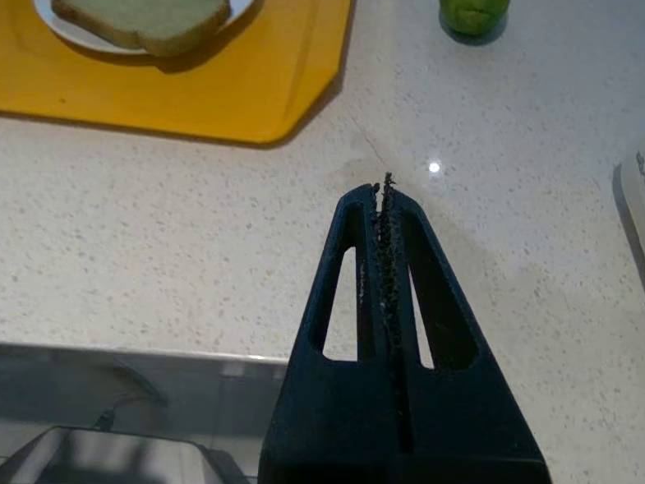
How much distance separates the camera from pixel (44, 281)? 35.1 centimeters
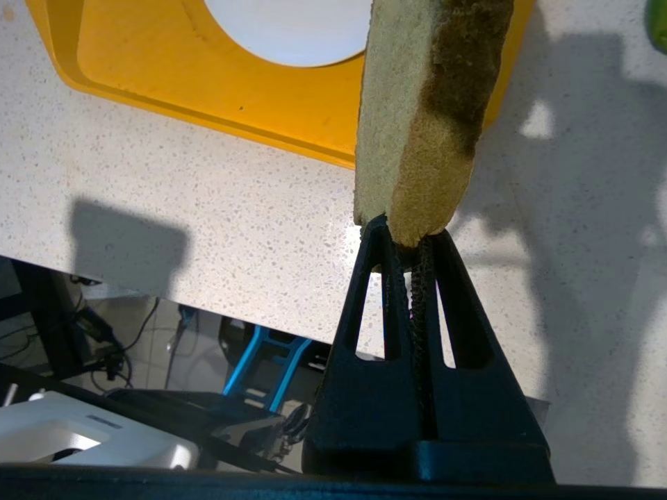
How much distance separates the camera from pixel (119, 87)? 43.6 centimeters
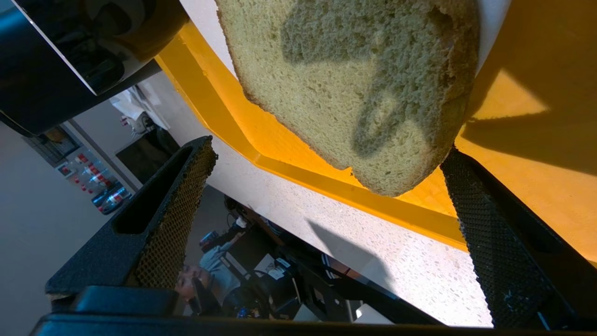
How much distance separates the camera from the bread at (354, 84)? 11.2 centimeters
